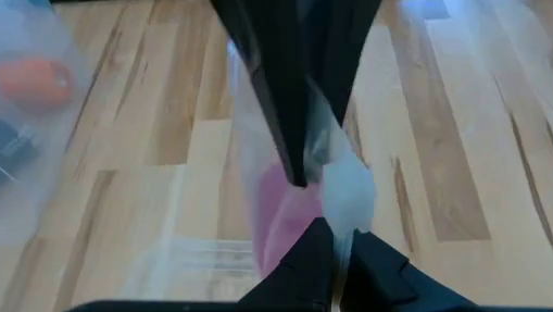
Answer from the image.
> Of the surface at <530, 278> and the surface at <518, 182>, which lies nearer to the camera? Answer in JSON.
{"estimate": "surface at <530, 278>"}
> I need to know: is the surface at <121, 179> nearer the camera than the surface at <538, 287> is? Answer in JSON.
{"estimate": false}
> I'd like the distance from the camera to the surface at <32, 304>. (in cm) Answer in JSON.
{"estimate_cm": 28.0}
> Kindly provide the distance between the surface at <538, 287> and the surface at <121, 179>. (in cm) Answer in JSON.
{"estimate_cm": 36.5}
